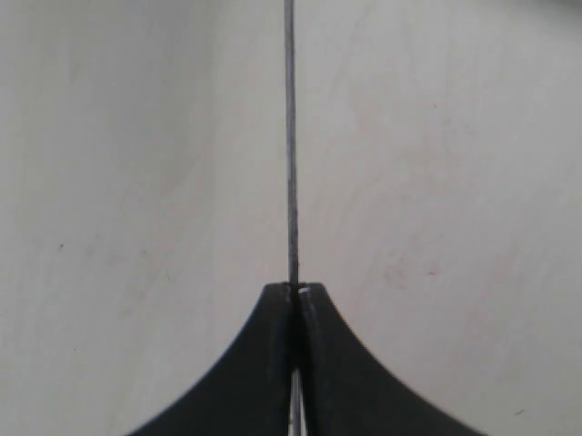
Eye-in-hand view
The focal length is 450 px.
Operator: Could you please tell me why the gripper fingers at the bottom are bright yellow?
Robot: They are actually black.
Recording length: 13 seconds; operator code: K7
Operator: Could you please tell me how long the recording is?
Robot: The recording is 13 seconds long.
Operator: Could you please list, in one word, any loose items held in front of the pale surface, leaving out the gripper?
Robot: Rod
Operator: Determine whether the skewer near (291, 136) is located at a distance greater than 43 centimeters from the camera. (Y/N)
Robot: N
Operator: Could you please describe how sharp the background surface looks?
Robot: The pale background surface looks soft and slightly blurry.
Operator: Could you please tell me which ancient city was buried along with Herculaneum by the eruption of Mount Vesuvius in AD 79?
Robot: The ancient city of Pompeii was buried by that eruption.
